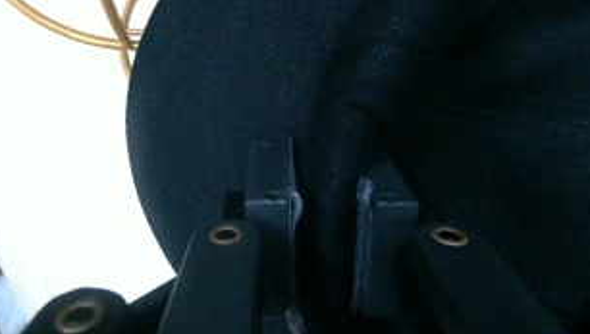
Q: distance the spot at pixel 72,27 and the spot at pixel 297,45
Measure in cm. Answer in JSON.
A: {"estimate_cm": 29.9}
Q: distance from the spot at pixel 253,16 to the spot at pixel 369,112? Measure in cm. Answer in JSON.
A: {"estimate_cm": 6.8}
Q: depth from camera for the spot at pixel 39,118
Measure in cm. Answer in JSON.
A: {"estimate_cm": 33.8}
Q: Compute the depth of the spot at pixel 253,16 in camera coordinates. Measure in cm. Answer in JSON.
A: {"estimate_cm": 13.6}
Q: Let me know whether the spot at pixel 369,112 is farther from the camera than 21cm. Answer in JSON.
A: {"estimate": false}
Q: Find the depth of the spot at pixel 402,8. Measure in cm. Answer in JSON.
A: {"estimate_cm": 8.6}
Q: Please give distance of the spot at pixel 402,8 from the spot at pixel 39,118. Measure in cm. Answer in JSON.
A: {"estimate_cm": 34.6}
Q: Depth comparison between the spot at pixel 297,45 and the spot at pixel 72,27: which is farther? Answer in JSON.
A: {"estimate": "spot at pixel 72,27"}
